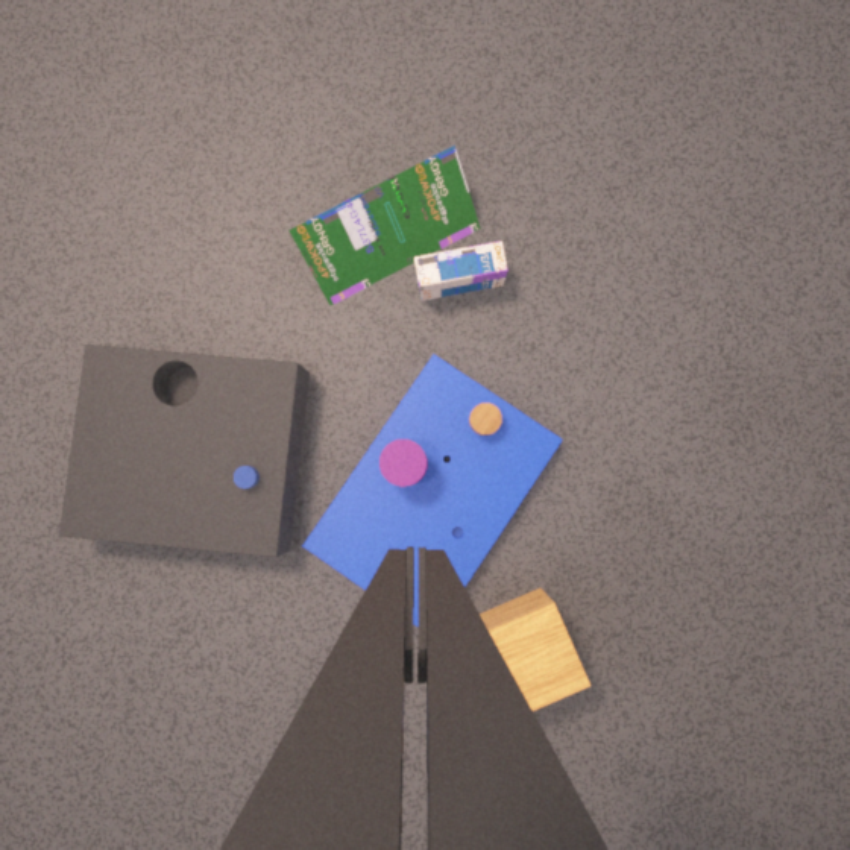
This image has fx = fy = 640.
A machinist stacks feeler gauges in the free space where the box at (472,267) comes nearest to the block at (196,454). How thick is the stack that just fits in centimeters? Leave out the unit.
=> 9.4
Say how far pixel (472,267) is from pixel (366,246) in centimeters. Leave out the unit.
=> 7.6
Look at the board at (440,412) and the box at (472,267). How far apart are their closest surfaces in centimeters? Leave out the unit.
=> 4.2
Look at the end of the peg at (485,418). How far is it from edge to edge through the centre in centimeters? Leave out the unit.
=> 2.1
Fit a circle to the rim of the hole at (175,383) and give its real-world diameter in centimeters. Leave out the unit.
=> 3.0
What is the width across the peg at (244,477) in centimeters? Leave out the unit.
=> 1.4
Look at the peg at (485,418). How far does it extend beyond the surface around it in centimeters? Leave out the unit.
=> 1.4
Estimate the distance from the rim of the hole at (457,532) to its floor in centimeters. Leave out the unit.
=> 0.5
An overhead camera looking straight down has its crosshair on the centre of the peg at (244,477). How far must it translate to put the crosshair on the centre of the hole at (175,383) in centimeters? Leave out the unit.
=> 7.8
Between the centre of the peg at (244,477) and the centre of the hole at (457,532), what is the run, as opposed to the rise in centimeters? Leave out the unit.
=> 13.9
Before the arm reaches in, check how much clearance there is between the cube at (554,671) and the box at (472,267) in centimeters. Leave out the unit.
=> 21.1
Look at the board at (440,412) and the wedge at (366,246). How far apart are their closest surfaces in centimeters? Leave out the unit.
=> 6.7
